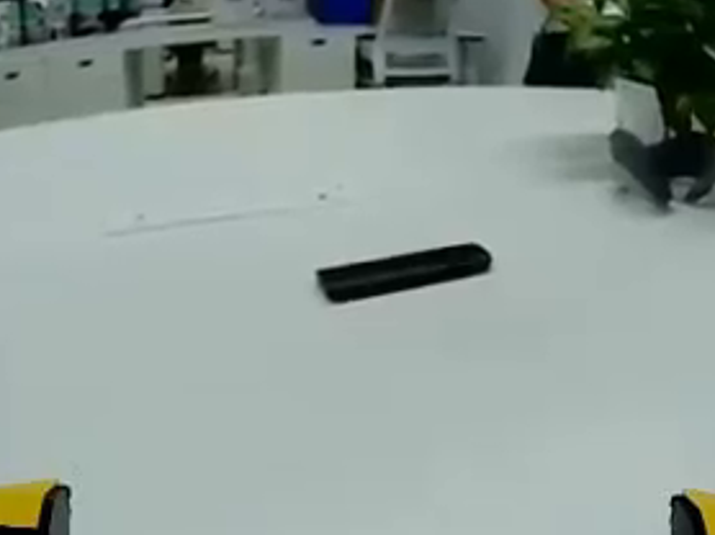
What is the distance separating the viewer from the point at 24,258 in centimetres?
46.5

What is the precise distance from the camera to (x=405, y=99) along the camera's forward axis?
106.2 centimetres

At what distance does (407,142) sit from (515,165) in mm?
169

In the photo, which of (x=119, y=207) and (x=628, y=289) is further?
(x=119, y=207)

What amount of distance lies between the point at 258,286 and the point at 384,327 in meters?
0.11

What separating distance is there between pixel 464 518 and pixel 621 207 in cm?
46.7

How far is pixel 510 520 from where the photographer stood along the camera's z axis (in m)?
0.25

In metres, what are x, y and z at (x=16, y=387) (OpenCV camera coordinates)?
(-0.232, 0.086, 0.313)

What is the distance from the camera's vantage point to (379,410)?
31.9 cm

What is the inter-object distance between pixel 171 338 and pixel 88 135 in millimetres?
625

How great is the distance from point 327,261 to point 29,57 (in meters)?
2.28

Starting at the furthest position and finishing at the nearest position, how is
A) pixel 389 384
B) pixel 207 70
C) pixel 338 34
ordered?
1. pixel 207 70
2. pixel 338 34
3. pixel 389 384

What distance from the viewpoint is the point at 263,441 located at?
29.6 centimetres

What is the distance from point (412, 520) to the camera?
0.25 metres

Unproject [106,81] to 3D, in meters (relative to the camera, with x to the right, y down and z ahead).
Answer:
(-1.134, -0.811, 2.154)

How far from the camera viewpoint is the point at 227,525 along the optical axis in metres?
0.24

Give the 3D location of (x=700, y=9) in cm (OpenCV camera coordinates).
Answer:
(44.9, -32.8, 54.7)

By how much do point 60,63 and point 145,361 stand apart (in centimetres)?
228.4

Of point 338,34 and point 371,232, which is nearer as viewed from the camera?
point 371,232

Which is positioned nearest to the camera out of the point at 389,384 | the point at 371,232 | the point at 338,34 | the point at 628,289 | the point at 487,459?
the point at 487,459

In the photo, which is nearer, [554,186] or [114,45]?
[554,186]

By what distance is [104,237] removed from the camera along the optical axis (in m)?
0.51

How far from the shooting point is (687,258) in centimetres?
48.0
